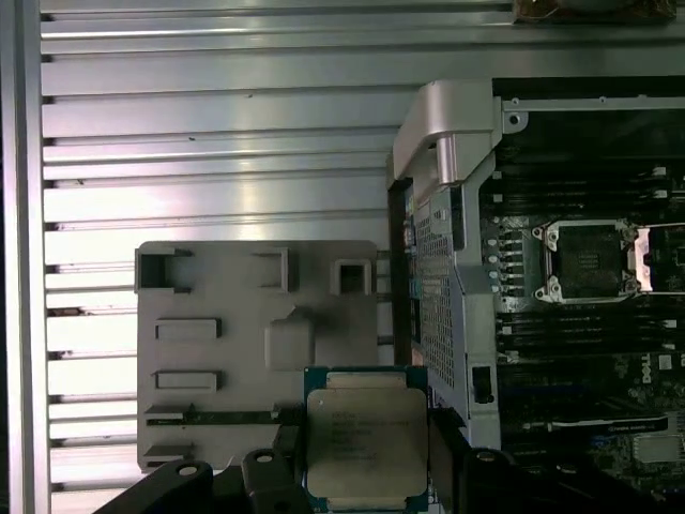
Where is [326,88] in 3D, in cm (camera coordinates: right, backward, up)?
(-1.5, -40.1, 16.5)

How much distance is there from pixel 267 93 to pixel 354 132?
0.298 ft

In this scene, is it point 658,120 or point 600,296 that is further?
point 600,296

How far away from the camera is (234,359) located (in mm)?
384

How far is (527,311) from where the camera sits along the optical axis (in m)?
0.380

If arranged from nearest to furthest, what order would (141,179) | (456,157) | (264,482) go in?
(264,482) → (456,157) → (141,179)

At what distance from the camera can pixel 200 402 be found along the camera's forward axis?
1.252 ft

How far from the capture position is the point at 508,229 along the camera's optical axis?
1.253ft

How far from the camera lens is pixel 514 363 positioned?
1.239 feet

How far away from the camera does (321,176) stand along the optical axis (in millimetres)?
398

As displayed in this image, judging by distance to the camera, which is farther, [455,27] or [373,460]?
[455,27]

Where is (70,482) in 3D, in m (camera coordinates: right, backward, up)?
(-0.250, -0.384, -0.202)

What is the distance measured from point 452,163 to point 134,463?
380mm

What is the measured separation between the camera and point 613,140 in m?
0.322

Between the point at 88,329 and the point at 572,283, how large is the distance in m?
0.445

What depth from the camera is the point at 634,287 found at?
379 mm

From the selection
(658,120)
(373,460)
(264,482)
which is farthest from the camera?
(658,120)

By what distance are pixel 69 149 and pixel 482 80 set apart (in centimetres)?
36.9

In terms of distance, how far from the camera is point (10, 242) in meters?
0.386

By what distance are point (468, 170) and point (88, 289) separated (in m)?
0.351

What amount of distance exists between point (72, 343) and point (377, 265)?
0.955 feet

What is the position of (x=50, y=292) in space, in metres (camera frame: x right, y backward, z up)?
(-0.270, -0.387, -0.028)

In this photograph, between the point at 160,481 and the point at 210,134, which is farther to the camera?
the point at 210,134
